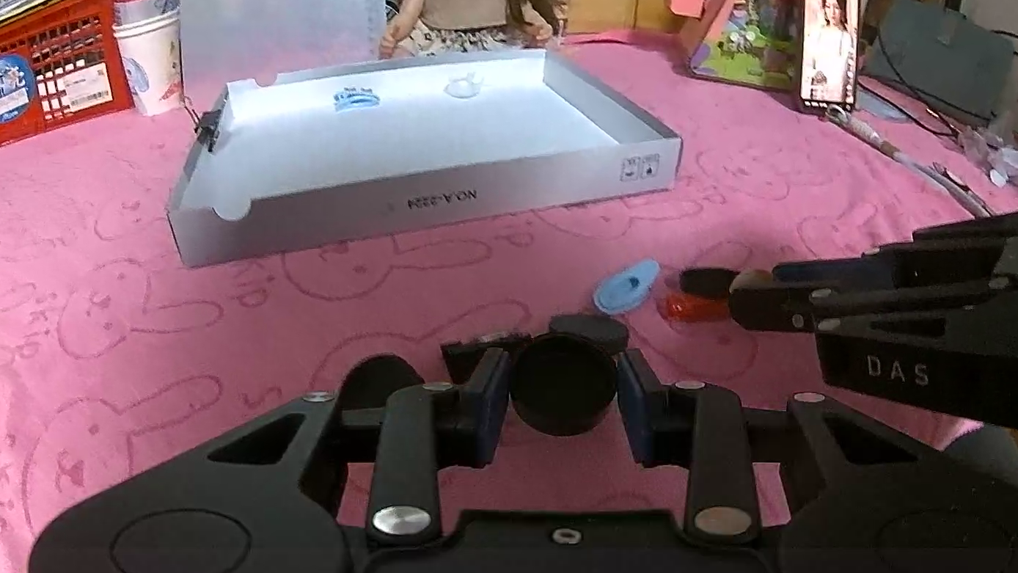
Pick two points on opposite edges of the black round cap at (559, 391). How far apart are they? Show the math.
True span ≈ 3.1 cm
Edge pixels: (543, 432), (581, 337)
Span in the image = √((581 − 543)² + (432 − 337)²) = 102 px
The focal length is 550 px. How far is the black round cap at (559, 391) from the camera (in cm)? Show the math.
Depth = focal length × true span / span in the image = 550 × 3.1 / 102 = 16.7 cm
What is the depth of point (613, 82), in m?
0.546
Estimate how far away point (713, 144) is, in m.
0.432
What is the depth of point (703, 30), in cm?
56.6
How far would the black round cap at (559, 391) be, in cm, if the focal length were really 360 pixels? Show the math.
Depth = focal length × true span / span in the image = 360 × 3.1 / 102 = 10.9 cm
